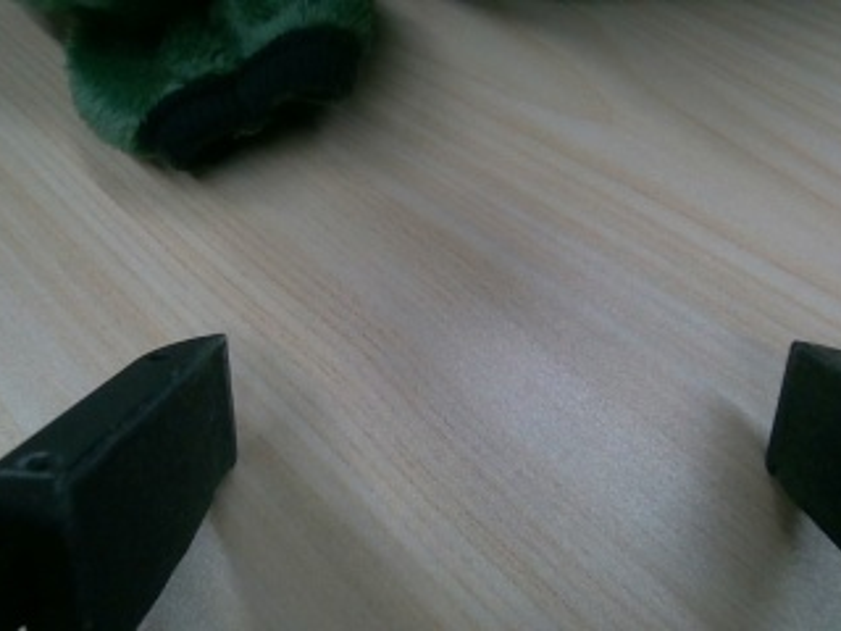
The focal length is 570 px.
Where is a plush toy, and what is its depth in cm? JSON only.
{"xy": [190, 69], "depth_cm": 11.4}
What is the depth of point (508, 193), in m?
0.124
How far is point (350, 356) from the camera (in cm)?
10.6
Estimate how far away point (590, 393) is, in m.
0.103
